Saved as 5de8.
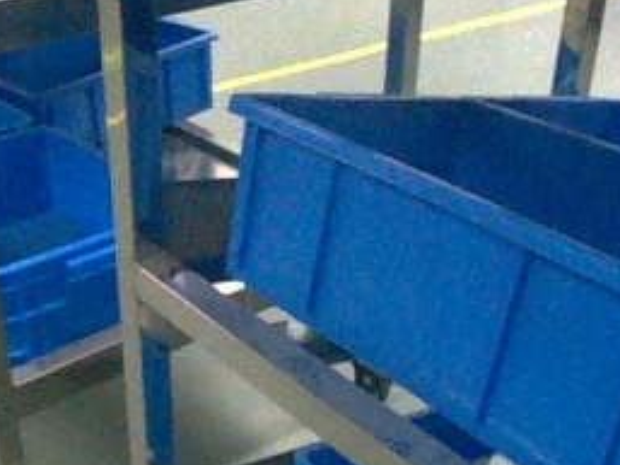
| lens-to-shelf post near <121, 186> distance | 923 mm |
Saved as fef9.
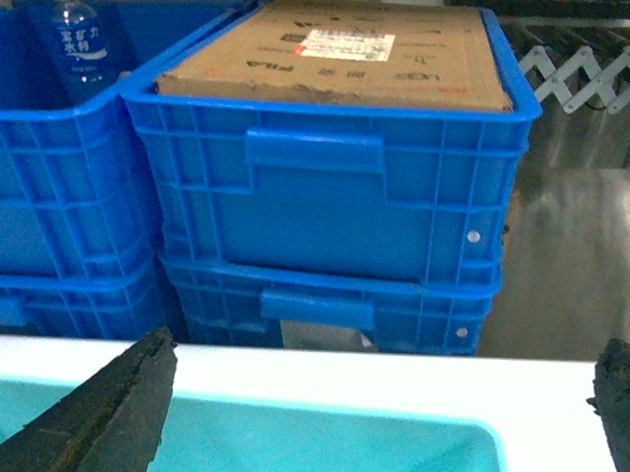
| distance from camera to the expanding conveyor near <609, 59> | 1068 mm |
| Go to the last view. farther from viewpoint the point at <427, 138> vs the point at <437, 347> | the point at <437, 347> |
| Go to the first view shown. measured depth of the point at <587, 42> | 1335 mm |
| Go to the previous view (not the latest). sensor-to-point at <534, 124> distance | 1039 mm |
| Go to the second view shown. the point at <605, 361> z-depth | 96 mm |
